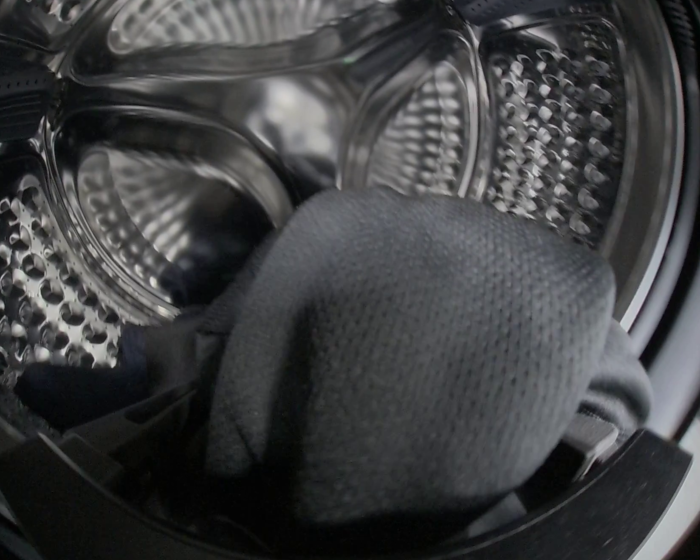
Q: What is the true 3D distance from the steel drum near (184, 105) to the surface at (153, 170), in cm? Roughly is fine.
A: 6 centimeters
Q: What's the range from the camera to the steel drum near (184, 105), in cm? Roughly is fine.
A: 11 centimeters
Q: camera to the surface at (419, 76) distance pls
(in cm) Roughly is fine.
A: 16 centimeters
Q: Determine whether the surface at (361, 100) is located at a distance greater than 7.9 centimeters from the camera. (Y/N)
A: Y
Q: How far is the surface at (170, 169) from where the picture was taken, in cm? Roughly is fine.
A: 13 centimeters
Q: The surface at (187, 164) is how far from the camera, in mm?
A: 131 millimeters
